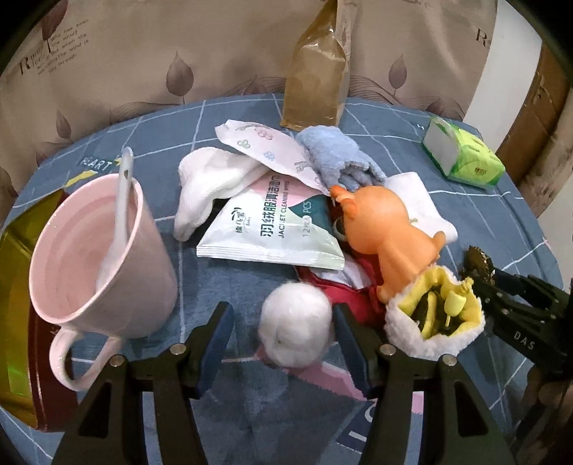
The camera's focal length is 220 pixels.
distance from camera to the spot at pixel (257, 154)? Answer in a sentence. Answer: The distance from the camera to the spot at pixel (257, 154) is 13.0 centimeters.
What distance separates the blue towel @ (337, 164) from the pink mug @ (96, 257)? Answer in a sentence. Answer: The straight-line distance between the blue towel @ (337, 164) and the pink mug @ (96, 257) is 18.9 centimeters.
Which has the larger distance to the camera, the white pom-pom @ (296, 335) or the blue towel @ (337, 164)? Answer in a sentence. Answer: As for the white pom-pom @ (296, 335) and the blue towel @ (337, 164), the farther away is the blue towel.
